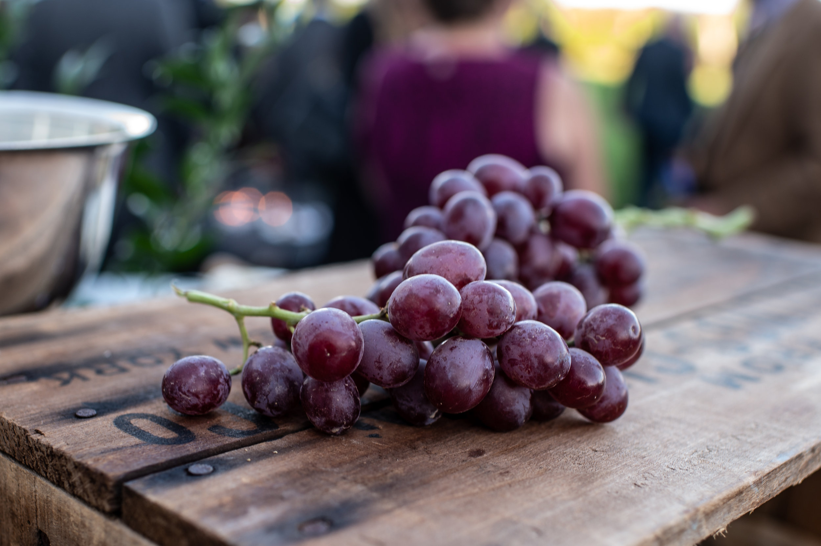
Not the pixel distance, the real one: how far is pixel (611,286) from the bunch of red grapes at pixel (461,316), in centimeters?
Roughly 11.7 cm.
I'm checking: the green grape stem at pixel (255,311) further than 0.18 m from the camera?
yes
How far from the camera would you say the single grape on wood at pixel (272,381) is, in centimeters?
32.7 cm or so.
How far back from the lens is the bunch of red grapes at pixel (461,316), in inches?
It's about 12.5 in away.
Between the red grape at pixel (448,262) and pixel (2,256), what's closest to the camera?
The red grape at pixel (448,262).
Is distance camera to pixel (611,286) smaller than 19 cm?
no
